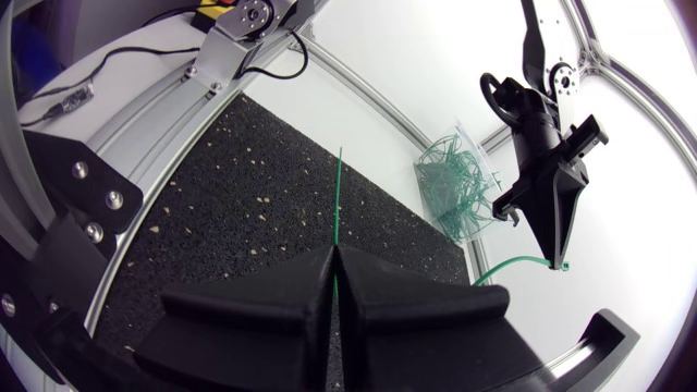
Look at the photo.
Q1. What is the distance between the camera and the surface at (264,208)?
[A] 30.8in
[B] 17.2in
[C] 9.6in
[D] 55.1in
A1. [C]

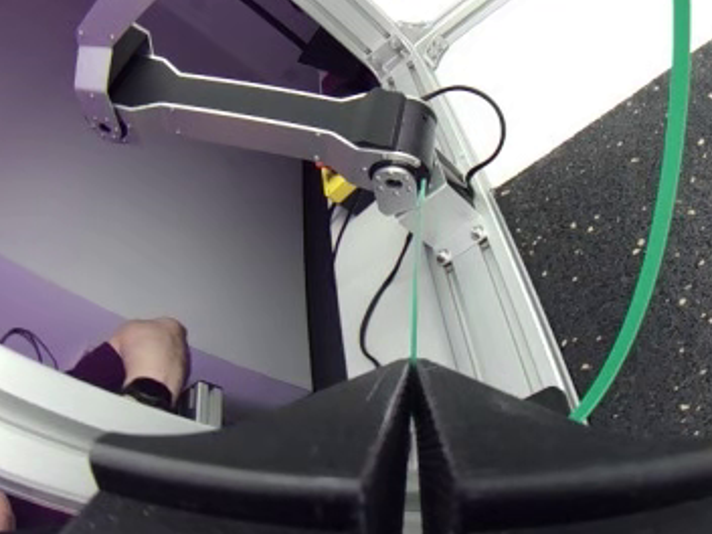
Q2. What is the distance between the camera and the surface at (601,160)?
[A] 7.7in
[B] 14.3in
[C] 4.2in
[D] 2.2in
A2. [B]

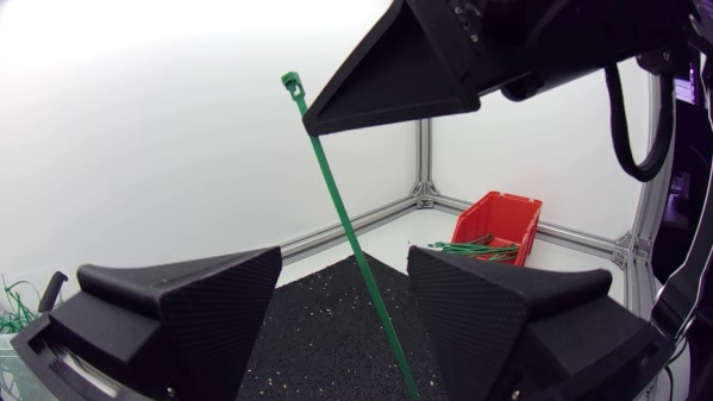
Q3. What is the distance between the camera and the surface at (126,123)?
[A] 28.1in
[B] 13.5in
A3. [B]

